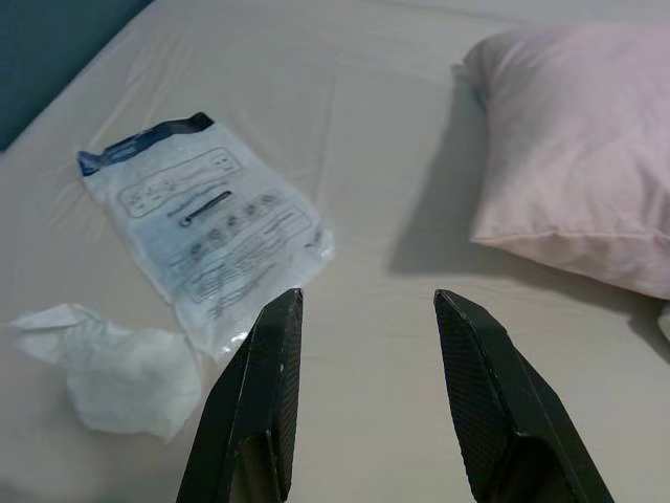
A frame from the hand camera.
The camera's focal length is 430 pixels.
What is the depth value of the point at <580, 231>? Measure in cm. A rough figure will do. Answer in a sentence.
The estimated depth of the point at <580, 231> from the camera is 31 cm.
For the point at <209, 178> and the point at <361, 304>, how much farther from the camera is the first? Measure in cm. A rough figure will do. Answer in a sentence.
The point at <209, 178> sits deeper in the scene than the point at <361, 304>, by 9 cm.
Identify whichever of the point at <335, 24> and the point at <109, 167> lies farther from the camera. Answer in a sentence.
In this photo, of the point at <335, 24> and the point at <109, 167>, the more distant one is the point at <335, 24>.
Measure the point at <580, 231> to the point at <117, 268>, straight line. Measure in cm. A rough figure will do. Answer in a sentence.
Measured point to point, the point at <580, 231> and the point at <117, 268> are 41 cm apart.
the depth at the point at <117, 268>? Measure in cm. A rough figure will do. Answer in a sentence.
The range from the camera to the point at <117, 268> is 43 cm.
